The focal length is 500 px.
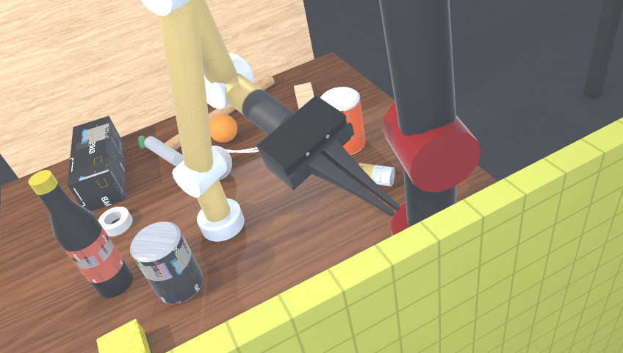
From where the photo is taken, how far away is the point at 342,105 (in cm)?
87.5

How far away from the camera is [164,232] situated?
71.6 cm

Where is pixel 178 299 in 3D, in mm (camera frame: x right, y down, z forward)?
(-199, 183, 746)

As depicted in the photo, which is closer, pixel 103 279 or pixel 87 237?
pixel 87 237

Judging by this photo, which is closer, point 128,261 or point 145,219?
point 128,261

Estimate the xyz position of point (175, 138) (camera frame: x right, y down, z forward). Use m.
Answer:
(-0.284, -0.079, 1.044)

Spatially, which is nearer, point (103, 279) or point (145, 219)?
point (103, 279)

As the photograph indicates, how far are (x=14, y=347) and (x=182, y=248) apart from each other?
30.5 centimetres

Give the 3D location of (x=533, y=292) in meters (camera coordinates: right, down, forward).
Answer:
(0.190, 0.099, 0.428)

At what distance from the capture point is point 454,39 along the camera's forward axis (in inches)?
97.45

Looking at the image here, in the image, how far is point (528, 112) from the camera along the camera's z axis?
1958 mm

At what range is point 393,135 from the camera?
642 millimetres

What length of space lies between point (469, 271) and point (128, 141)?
3.040 ft

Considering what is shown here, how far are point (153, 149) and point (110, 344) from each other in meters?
0.465

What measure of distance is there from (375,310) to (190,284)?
1.555ft

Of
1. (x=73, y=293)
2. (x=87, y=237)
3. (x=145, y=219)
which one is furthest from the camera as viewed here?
(x=145, y=219)

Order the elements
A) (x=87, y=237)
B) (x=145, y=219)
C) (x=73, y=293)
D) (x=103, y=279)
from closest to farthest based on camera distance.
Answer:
(x=87, y=237) → (x=103, y=279) → (x=73, y=293) → (x=145, y=219)

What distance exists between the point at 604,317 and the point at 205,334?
0.461 meters

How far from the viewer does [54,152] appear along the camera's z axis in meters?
1.252

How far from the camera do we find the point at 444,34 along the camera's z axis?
1.700 feet

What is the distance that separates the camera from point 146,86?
1.262 m

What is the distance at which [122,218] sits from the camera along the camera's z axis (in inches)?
35.20

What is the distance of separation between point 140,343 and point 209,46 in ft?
1.314
